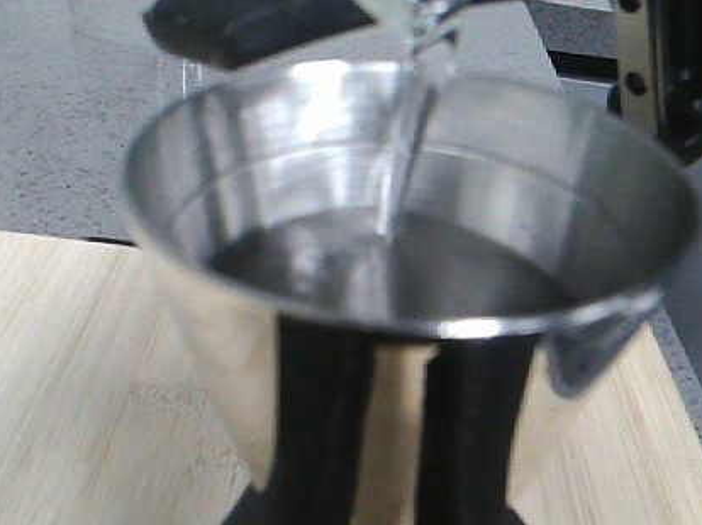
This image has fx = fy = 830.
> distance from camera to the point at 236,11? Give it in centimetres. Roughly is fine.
9 centimetres
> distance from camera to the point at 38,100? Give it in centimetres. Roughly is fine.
41 centimetres
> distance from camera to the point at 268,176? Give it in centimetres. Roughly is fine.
11 centimetres
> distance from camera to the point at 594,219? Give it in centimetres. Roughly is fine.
11 centimetres
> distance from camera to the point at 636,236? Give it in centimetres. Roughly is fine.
10 centimetres
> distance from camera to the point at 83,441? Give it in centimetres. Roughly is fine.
21 centimetres
